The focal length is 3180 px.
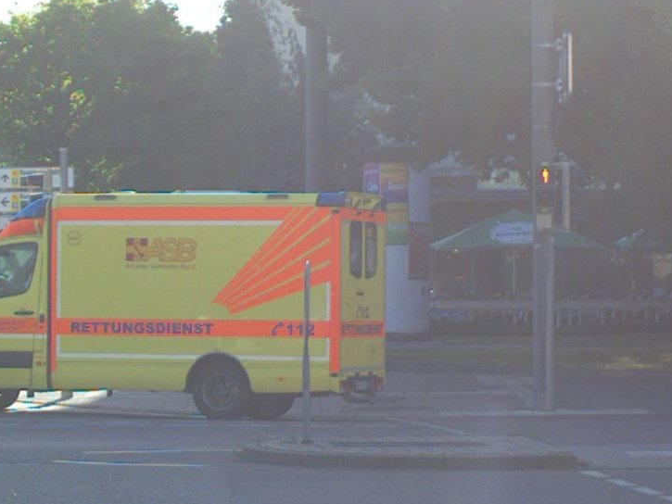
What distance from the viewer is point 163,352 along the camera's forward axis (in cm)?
3821

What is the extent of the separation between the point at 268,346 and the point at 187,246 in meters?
1.59

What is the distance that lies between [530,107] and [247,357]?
931 cm

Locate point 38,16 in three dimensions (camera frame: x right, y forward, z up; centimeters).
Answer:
(-720, 7700, 568)

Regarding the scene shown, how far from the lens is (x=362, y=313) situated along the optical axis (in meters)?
37.3

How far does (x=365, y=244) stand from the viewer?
37508mm

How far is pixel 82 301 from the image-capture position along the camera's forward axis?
38.5 metres

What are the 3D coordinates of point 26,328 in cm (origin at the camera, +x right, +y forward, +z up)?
(-379, 3884, -93)

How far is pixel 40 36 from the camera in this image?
249 feet

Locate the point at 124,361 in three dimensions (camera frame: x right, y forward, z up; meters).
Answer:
(-2.55, 38.30, -1.32)

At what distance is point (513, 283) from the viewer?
254 ft

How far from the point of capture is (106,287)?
3826 cm

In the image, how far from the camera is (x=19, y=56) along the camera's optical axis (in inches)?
3004

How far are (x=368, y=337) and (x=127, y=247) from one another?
10.5ft

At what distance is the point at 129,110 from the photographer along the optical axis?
3143 inches
